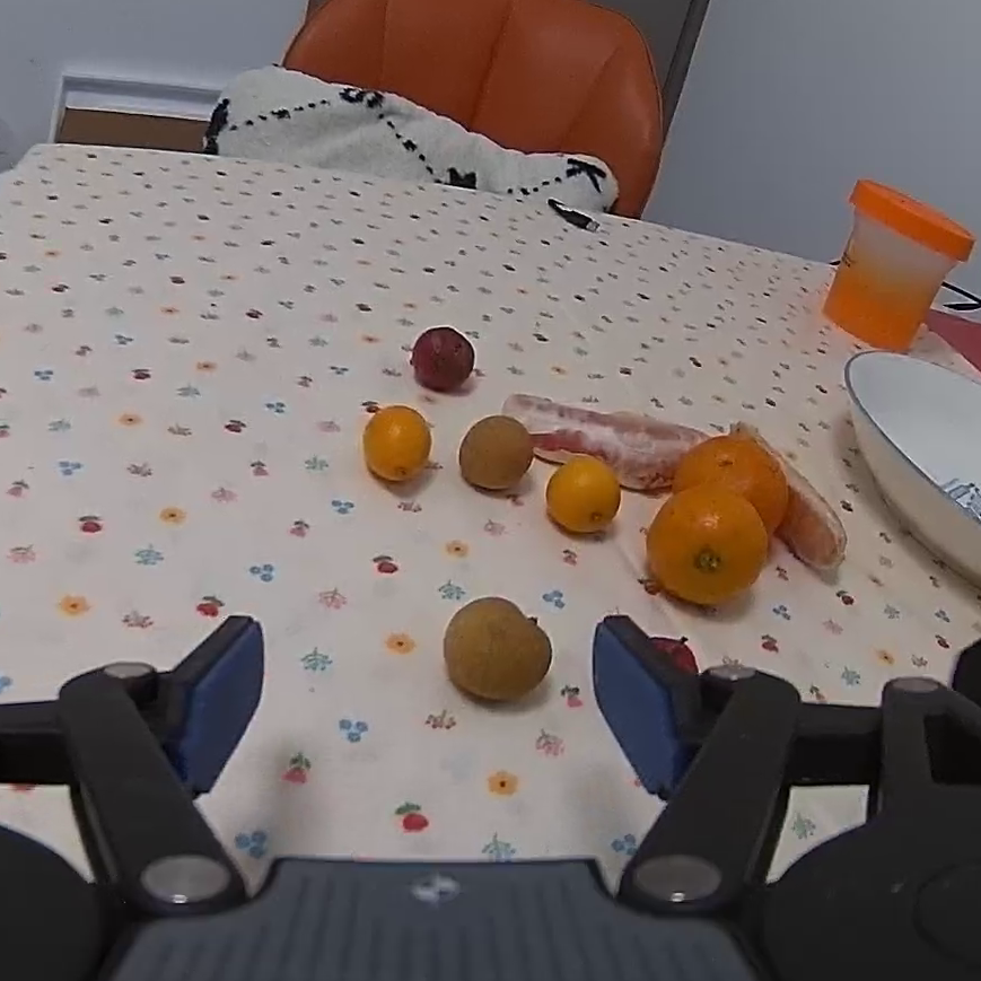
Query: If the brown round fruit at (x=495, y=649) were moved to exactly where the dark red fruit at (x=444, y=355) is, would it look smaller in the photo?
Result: yes
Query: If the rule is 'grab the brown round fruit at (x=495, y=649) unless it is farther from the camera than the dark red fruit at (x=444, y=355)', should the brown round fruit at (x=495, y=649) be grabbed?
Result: yes
